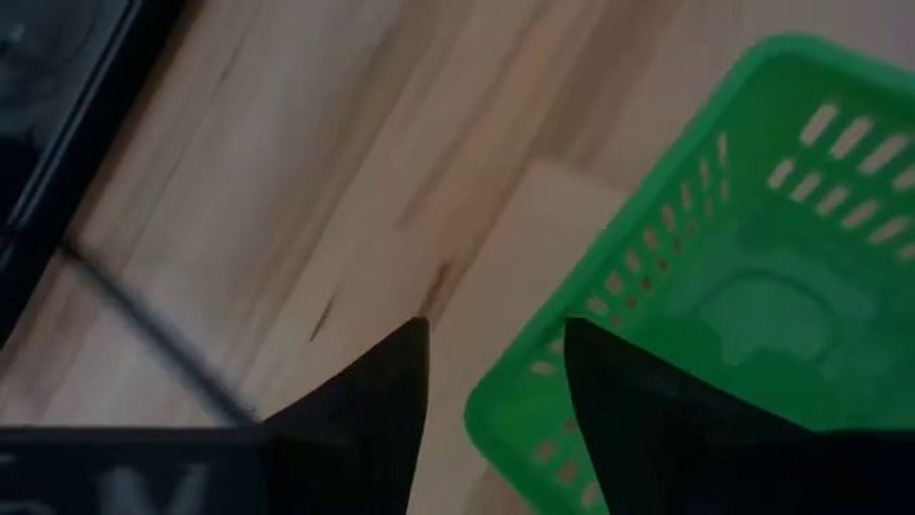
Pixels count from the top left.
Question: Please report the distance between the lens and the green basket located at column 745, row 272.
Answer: Its depth is about 14.7 centimetres.

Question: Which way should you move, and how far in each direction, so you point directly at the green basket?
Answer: It needs 8.1 centimetres right and 0.2 centimetres up.

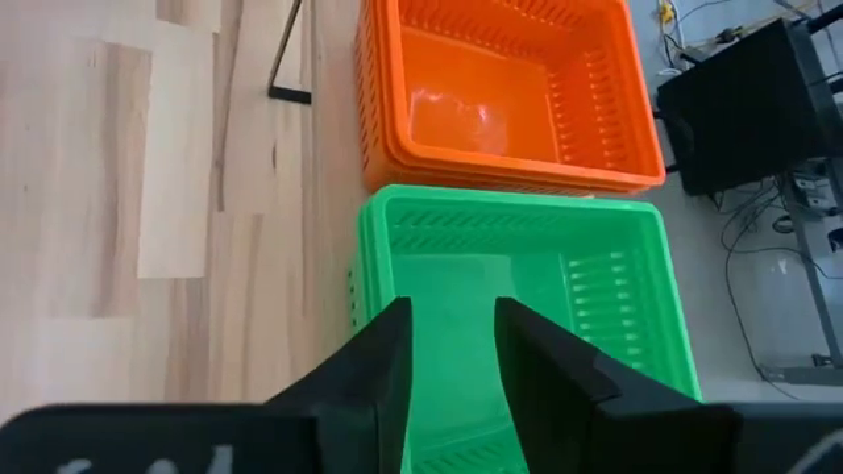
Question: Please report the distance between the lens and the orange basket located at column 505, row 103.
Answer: Its depth is about 44.2 centimetres.

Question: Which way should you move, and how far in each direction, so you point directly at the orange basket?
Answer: It needs 7.5 centimetres right and 3.3 centimetres up.

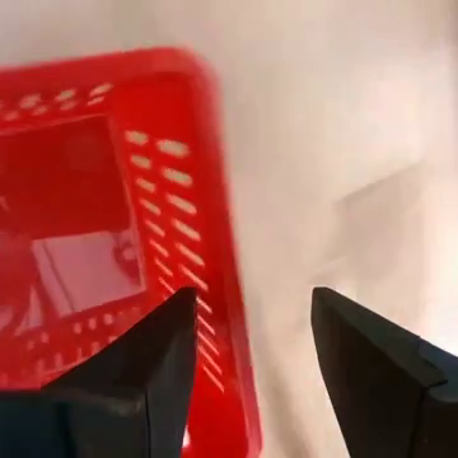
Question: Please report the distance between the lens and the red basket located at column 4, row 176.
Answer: Its depth is about 12.2 centimetres.

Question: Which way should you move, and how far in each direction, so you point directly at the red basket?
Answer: It needs 7.5 centimetres left and 2.8 centimetres up.

